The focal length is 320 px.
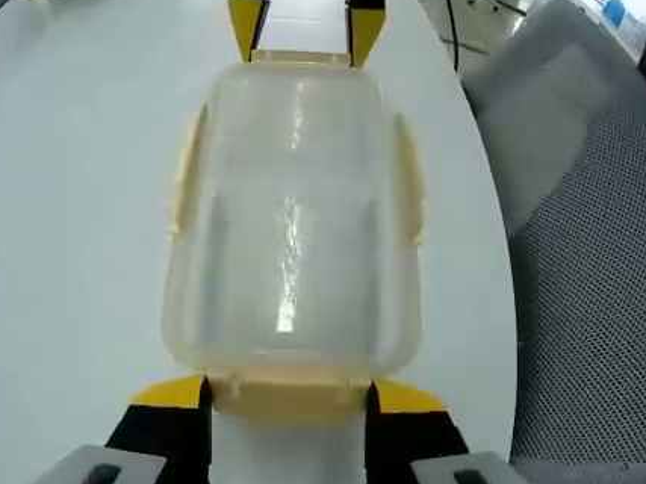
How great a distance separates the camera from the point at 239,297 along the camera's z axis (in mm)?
185

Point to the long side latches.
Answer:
(182,168)

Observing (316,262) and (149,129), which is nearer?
(316,262)

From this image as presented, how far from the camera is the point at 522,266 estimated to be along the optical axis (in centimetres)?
25.5

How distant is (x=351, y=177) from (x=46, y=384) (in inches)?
10.81

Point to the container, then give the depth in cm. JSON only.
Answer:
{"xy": [294, 229], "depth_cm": 20.4}

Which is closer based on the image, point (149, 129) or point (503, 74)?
point (149, 129)

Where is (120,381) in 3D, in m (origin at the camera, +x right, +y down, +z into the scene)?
(-0.129, 0.093, 0.164)

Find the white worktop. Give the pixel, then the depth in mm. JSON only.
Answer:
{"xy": [24, 206], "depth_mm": 195}

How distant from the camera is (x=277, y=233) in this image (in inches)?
7.93

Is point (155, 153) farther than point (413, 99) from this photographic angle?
No

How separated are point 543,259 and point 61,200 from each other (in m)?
0.42

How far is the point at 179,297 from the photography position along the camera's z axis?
0.18 metres

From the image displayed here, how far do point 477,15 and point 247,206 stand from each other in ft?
10.47

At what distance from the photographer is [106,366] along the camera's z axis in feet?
0.54

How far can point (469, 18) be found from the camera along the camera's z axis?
2.08 m

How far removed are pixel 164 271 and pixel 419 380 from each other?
183 millimetres

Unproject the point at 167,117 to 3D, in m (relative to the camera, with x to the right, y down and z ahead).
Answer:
(-0.136, -0.111, 0.244)

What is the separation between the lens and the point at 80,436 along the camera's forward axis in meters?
0.14

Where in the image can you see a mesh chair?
(614, 251)

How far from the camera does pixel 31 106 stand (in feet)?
0.78
